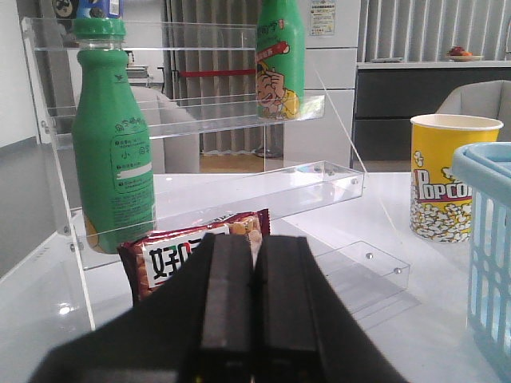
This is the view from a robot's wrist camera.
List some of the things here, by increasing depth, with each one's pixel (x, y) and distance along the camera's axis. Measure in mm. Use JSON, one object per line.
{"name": "light blue plastic basket", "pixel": [486, 167], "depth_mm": 311}
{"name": "red snack bag", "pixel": [149, 261], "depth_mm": 324}
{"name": "green bottle", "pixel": [110, 135], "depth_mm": 332}
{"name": "green bottle", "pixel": [280, 29], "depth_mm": 484}
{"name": "yellow popcorn bucket", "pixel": [441, 203], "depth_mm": 570}

